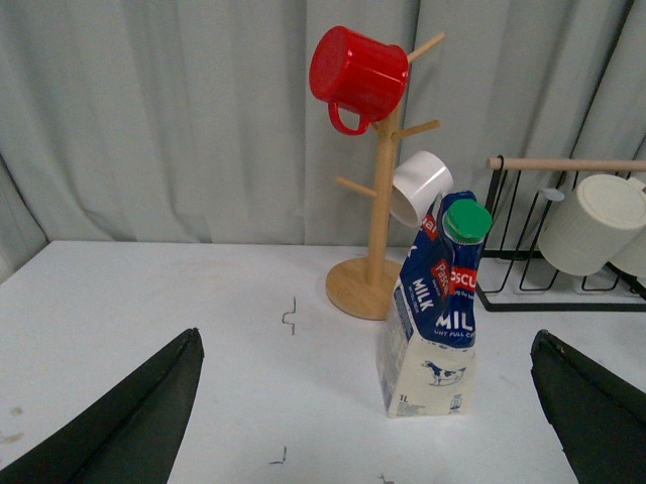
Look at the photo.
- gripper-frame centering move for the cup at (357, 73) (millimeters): 22 to the right, then 27 up
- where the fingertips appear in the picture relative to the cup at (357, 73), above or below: below
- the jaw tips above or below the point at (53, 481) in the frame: above
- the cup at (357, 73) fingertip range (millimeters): 303
